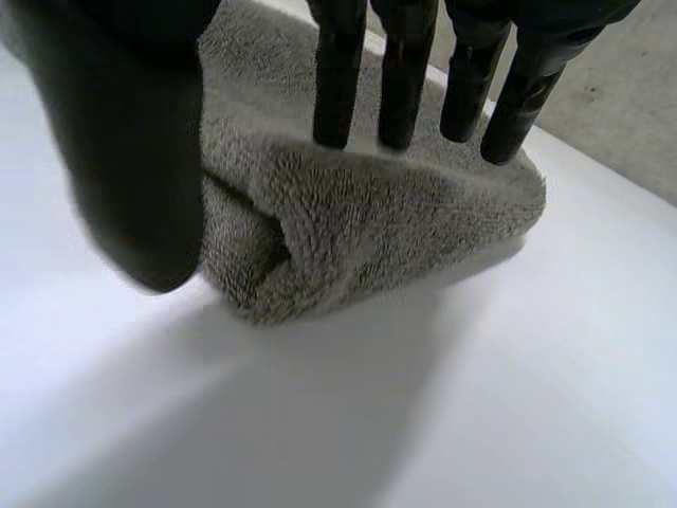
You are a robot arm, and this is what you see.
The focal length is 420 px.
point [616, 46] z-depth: 55.5 centimeters
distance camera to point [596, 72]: 57.7 centimeters
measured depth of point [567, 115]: 61.3 centimeters
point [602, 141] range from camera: 59.6 centimeters
